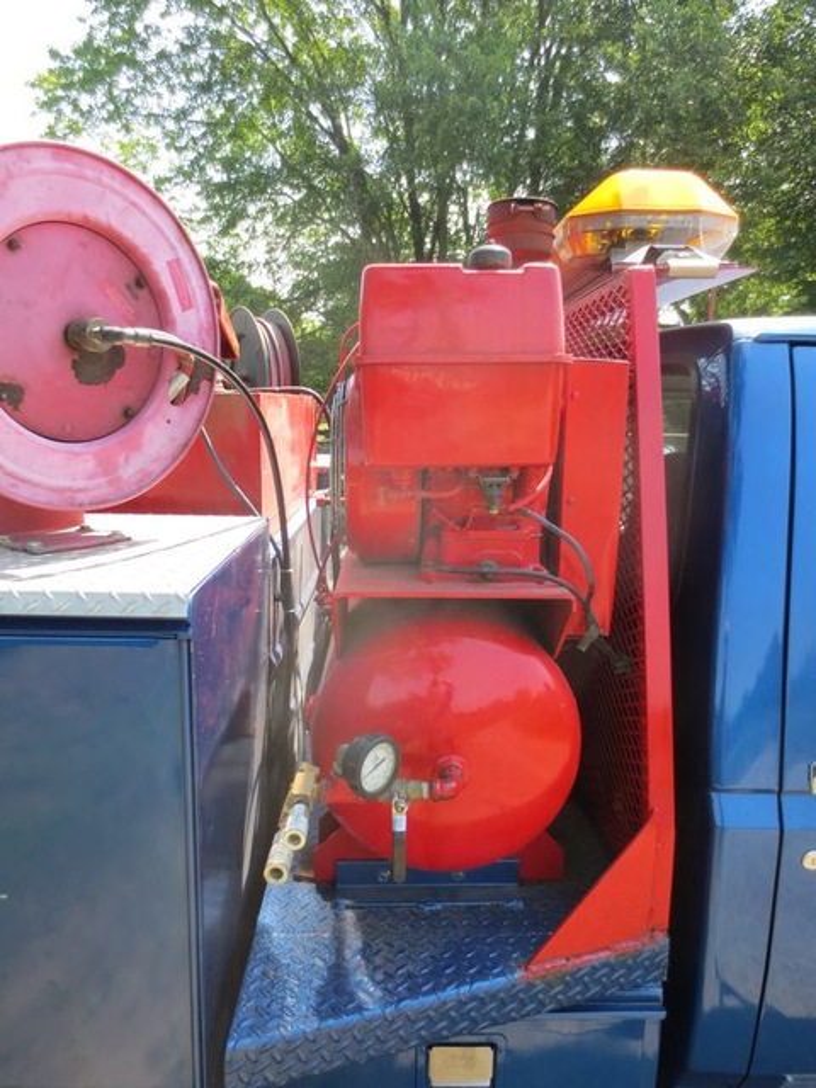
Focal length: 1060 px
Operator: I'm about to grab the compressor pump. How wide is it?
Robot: 36 cm.
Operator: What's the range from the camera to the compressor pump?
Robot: 141 cm.
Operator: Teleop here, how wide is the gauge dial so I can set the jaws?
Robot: 8 cm.
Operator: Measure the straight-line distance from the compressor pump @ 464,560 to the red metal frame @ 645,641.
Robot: 26 cm.
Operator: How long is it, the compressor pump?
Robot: 87 cm.
